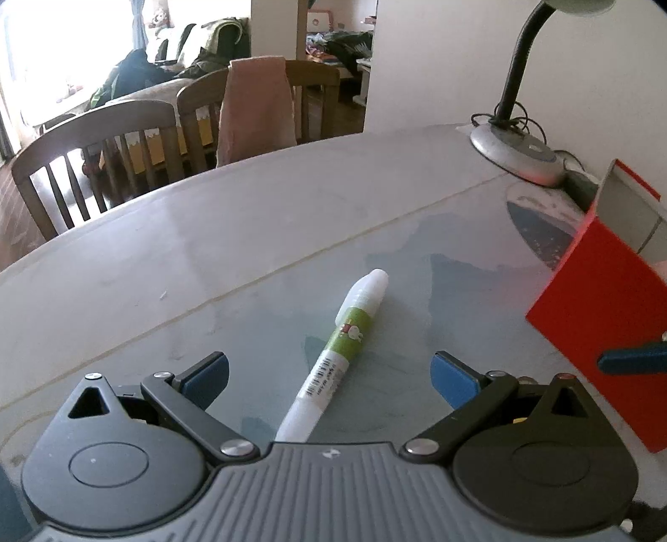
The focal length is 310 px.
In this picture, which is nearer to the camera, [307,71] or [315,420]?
[315,420]

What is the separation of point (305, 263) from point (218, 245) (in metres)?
0.08

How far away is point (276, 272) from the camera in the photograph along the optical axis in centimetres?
23.8

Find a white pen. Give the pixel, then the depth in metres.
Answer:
(339, 354), 0.177 metres

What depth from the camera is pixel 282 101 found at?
0.72m

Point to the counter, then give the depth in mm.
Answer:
(232,250), 249 mm

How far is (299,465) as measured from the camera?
5.4 centimetres

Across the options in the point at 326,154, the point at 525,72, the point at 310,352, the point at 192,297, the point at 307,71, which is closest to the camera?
the point at 310,352

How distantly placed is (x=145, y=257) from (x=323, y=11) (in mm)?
4888

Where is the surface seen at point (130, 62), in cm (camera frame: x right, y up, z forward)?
(-116.8, 121.7, 123.7)

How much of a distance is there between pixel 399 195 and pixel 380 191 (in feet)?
0.07

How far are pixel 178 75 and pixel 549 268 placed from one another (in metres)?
1.72

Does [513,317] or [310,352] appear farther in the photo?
[513,317]

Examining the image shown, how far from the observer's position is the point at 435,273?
0.815ft

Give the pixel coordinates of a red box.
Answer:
[607, 310]

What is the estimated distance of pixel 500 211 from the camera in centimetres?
32.3

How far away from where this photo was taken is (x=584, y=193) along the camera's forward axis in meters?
0.35

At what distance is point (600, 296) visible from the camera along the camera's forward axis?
157 mm

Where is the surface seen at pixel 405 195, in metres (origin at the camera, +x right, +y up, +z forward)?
(0.076, 0.080, 0.320)

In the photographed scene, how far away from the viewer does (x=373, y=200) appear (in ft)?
1.01
